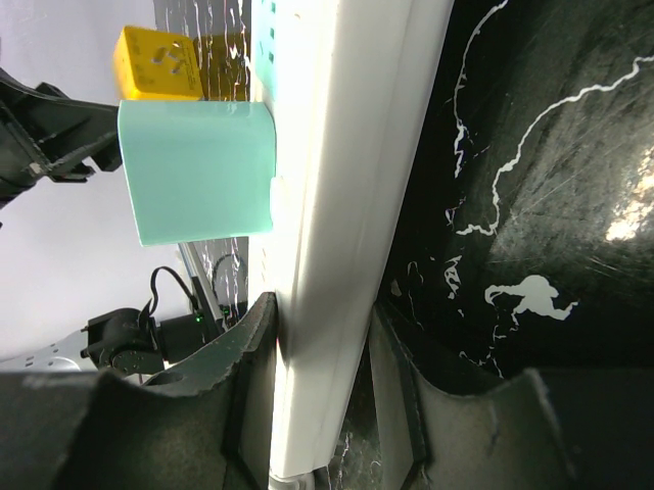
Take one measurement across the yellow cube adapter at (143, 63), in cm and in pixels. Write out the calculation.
Actual size: about 7.7 cm
Edges: (113, 63), (196, 63)
Size in pixels = 196 - 113 = 83 px
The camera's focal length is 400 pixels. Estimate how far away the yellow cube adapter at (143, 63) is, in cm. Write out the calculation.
Depth = focal length * actual size / size in pixels = 400 * 7.7 / 83 = 37.1 cm
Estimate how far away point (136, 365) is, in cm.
50.6
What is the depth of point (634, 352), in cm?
7.4
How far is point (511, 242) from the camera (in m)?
0.094
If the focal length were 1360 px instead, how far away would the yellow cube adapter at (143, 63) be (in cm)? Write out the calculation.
Depth = focal length * actual size / size in pixels = 1360 * 7.7 / 83 = 126.2 cm
